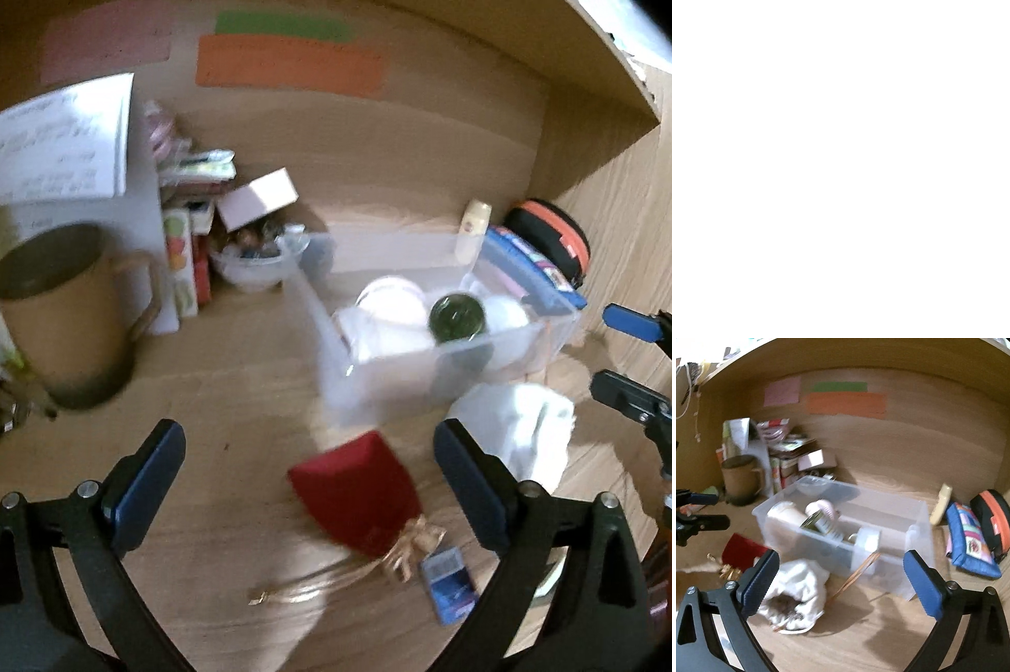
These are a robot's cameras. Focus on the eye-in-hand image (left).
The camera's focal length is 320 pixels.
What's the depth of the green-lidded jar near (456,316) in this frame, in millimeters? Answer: 206 millimeters
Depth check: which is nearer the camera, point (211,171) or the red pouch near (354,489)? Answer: the red pouch near (354,489)
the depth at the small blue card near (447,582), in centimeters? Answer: 13.0 centimeters
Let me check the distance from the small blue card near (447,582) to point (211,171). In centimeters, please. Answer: 32.0 centimeters
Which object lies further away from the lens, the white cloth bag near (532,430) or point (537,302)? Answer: point (537,302)
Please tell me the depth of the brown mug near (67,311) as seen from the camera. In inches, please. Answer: 5.2 inches
